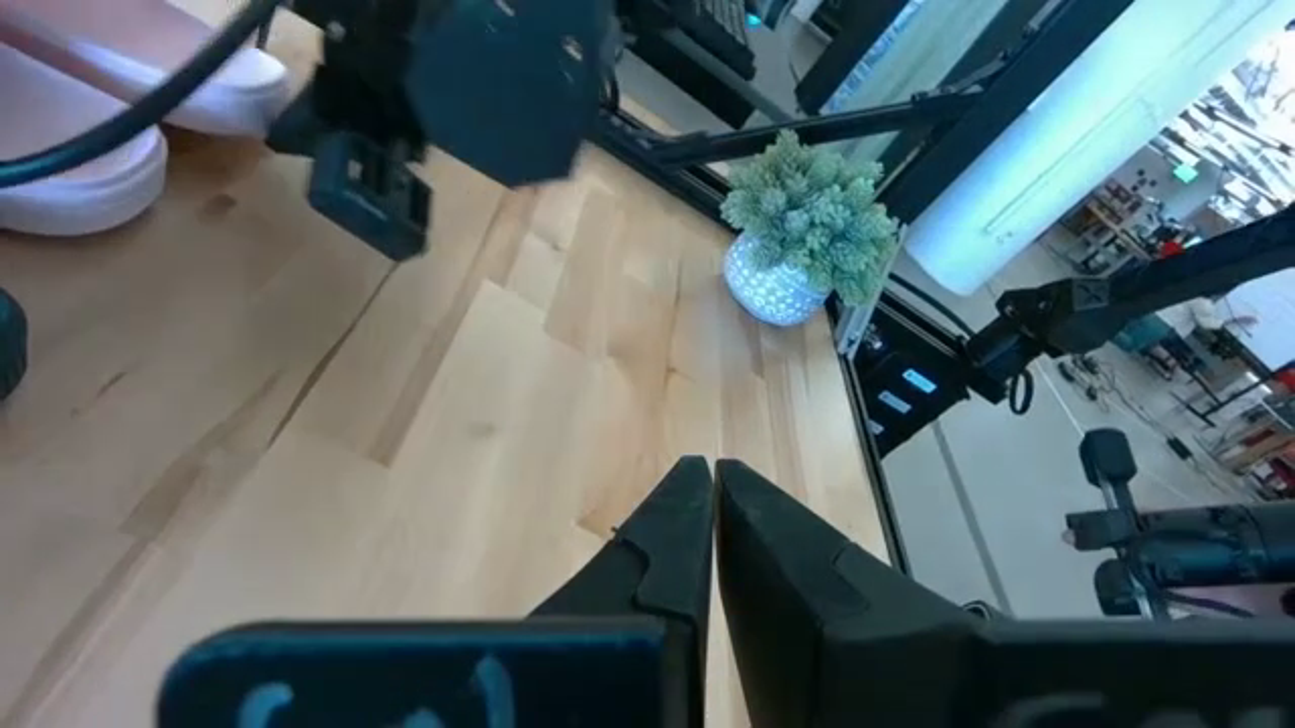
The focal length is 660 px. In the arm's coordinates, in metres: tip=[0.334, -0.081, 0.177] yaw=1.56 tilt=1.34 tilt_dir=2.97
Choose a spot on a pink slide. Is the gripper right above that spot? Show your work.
Pink slide: at (77, 203)
Where the gripper would land: below the picture
Error right in the picture ≈ -0.179 m
Error up in the picture ≈ 0.155 m
Picture right, in the arm's axes = (cos(yaw), sin(yaw)) = (cos(1.56), sin(1.56)) = (0.011, 1.000)
Picture up, in the arm's axes = (-sin(yaw), cos(yaw)) = (-1.000, 0.011)
Move = error right × picture right + error up × picture up = -0.179 × (0.011, 1.000) + 0.155 × (-1.000, 0.011) = (-0.157, -0.177) m
New position = tip + move = (0.334, -0.081) + (-0.157, -0.177) = (0.177, -0.258) m
Length of the move = √((-0.157)² + (-0.177)²) = 0.237 m
Lined up (within 0.02 m)? 0.237 ≥ 0.02, so no
